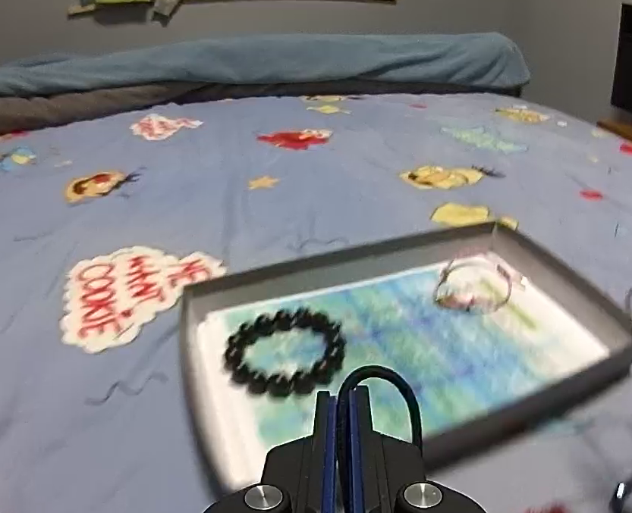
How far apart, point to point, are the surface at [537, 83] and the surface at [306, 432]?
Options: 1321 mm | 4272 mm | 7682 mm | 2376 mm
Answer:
2376 mm
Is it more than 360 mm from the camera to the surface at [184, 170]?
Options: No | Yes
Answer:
Yes
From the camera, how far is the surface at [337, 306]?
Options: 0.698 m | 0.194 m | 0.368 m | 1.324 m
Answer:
0.368 m
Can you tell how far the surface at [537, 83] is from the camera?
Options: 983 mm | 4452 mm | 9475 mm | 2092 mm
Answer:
2092 mm
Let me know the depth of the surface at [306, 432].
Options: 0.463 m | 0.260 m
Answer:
0.260 m
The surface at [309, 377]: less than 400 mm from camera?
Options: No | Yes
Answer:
Yes
